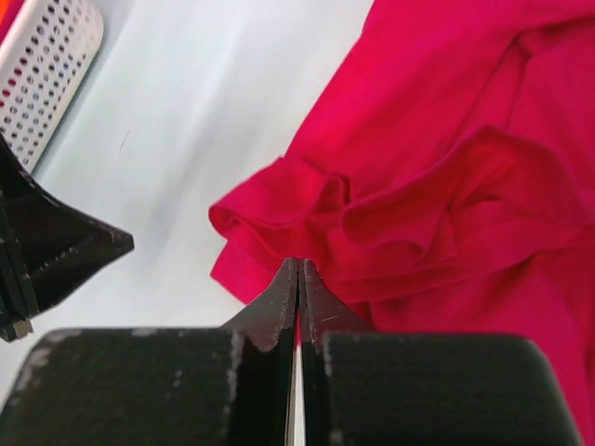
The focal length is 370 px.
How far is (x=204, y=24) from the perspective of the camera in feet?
1.20

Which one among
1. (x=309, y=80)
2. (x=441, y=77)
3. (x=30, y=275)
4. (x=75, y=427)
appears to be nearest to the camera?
(x=75, y=427)

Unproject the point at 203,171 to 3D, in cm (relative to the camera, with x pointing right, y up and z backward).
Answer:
(-8.5, 4.7, -31.5)

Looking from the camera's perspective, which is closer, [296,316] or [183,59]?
[296,316]

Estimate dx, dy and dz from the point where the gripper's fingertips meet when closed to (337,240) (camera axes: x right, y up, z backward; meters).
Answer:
(0.023, 0.008, -0.072)

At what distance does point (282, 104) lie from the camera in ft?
0.98

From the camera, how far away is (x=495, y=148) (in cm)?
19.9

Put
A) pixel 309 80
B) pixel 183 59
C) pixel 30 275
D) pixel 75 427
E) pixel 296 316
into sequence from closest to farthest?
pixel 75 427, pixel 296 316, pixel 30 275, pixel 309 80, pixel 183 59

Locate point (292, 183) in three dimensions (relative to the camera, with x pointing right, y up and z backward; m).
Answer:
(-0.006, 0.028, -0.244)

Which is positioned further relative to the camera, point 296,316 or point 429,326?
point 429,326

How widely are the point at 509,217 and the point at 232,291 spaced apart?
17.8cm

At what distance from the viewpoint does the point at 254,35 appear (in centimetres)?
33.4

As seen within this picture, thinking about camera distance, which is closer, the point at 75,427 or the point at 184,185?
the point at 75,427

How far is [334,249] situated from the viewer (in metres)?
0.22

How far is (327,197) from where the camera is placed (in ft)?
0.77

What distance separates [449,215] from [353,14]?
0.637 feet

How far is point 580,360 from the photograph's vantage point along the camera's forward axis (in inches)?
6.51

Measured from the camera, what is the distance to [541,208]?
191 millimetres

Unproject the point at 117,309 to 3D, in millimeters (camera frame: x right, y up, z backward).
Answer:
(-159, -73, -312)

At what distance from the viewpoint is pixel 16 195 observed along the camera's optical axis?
0.18m

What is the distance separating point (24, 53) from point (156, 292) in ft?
0.88

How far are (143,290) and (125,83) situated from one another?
0.23 meters

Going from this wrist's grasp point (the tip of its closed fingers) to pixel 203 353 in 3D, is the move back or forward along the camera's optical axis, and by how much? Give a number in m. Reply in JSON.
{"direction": "back", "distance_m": 0.116}

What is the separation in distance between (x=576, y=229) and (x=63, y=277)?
0.924ft

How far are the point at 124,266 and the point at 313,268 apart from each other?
25.3 centimetres

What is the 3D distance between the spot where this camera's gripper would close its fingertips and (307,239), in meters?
0.08

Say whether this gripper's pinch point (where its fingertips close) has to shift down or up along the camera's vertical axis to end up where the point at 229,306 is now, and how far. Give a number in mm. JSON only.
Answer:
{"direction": "down", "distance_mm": 43}
